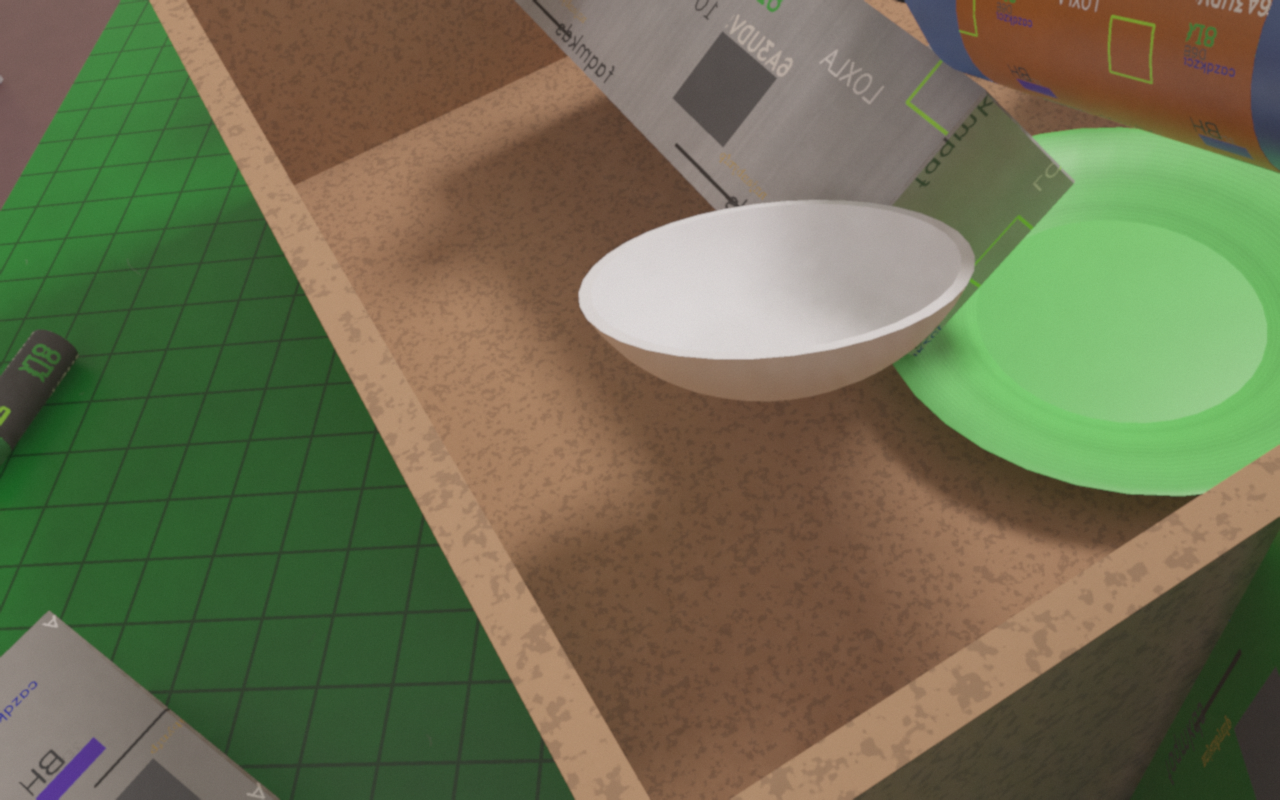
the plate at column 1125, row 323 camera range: 37cm
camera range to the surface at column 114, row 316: 46cm
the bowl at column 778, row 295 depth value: 30cm
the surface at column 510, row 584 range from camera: 15cm
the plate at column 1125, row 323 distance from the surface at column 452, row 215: 26cm
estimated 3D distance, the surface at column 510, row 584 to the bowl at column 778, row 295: 17cm
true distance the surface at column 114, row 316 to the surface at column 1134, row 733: 42cm
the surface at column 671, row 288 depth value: 30cm
